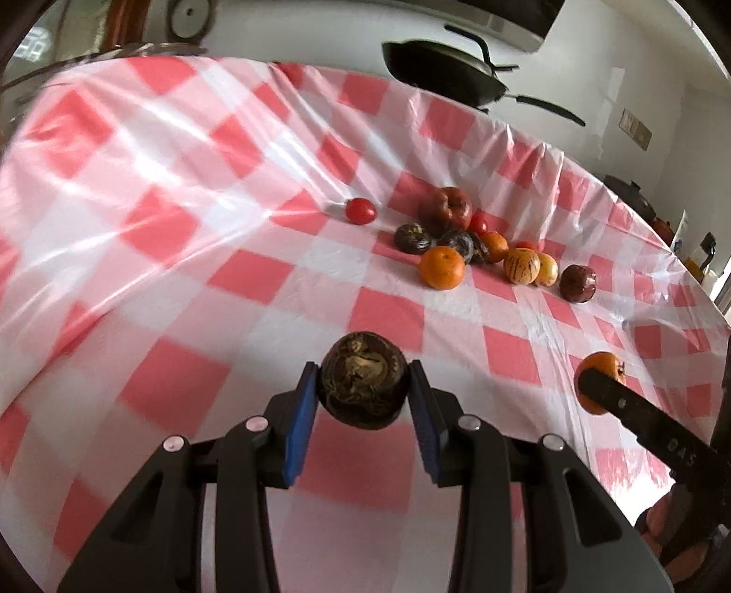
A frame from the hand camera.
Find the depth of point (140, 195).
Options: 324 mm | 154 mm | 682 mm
154 mm
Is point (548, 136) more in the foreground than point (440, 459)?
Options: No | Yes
No
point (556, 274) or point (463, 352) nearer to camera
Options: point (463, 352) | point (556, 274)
point (463, 352)
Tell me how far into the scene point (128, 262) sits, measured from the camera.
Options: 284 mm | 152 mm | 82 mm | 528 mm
152 mm
